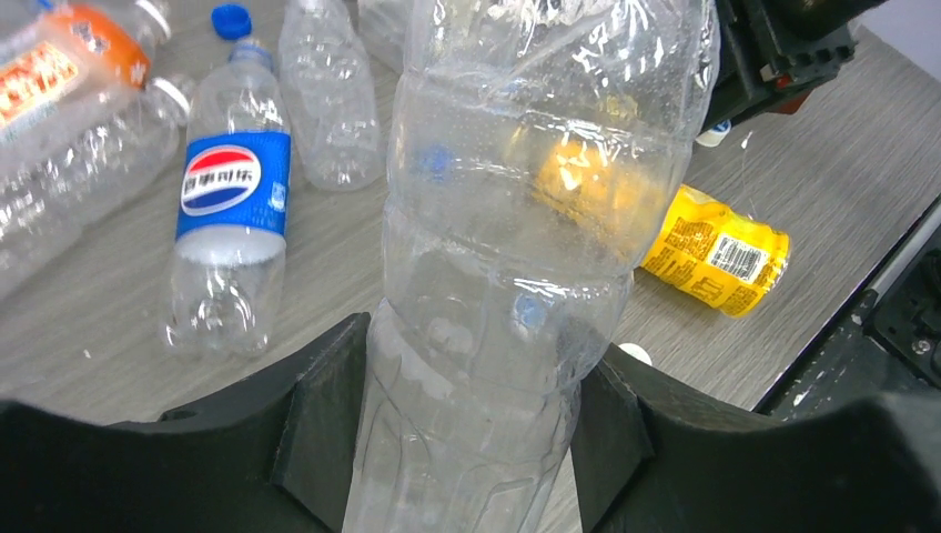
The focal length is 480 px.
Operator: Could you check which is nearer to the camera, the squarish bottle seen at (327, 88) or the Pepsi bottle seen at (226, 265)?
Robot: Pepsi bottle
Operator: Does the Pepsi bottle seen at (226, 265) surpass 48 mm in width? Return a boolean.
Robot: true
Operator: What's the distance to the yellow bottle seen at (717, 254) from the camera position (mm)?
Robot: 308
